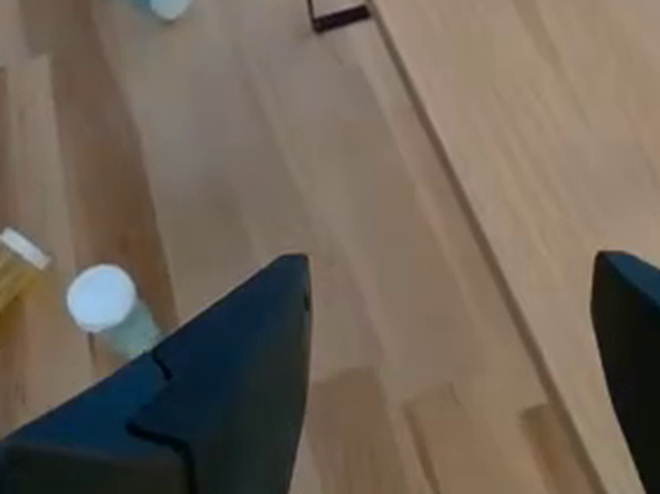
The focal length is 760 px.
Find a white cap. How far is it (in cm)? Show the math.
Location: (104, 291)
Opposite edges: (77, 323), (125, 275)
Apparent span = sqrt((125 - 77)**2 + (323 - 275)**2) = 68 px
Real span ~ 2.6 cm
Distance from the camera = focal length * real span / apparent span = 760 * 2.6 / 68 = 29.1 cm
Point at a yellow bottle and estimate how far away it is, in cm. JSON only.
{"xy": [15, 265], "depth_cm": 37.0}
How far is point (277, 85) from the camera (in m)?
0.443
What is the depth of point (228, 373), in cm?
6.9
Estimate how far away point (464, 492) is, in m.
0.324
